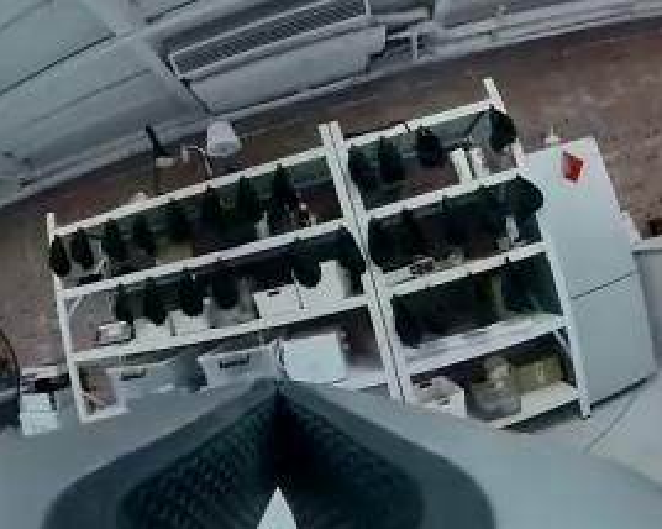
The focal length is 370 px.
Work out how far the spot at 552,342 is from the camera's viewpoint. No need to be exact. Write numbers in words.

two hundred forty-nine centimetres

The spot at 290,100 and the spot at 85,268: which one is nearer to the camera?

the spot at 85,268

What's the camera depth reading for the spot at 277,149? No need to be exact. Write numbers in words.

three hundred six centimetres

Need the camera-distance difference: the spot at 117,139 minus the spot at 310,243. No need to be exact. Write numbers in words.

eighty-three centimetres

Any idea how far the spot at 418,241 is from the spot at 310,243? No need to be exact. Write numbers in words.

sixty-six centimetres

